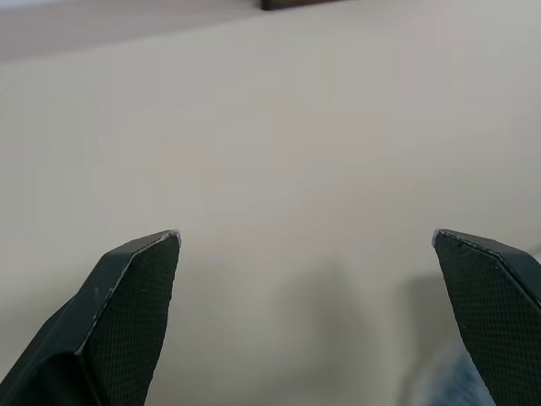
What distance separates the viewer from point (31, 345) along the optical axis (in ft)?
0.19

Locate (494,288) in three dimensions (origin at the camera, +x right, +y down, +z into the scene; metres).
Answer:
(0.045, 0.017, 0.072)

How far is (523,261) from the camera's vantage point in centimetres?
7.1

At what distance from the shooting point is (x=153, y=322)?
0.08 meters

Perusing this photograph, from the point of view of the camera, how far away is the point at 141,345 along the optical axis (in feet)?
0.24

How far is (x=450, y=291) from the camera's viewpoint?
0.09m

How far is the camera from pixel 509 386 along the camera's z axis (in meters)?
0.07

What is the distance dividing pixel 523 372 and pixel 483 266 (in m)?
0.02

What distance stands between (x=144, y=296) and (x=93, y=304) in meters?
0.01

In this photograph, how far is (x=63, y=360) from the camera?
5.5 cm

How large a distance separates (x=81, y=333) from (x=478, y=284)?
0.08 meters

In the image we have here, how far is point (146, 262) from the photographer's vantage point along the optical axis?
7.8 centimetres

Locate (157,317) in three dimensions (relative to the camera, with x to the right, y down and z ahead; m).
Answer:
(-0.026, 0.026, 0.083)

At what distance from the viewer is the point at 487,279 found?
7.5 cm

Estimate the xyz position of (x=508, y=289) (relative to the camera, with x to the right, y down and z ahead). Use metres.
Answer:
(0.045, 0.016, 0.067)

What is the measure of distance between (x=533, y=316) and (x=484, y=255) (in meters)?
0.02
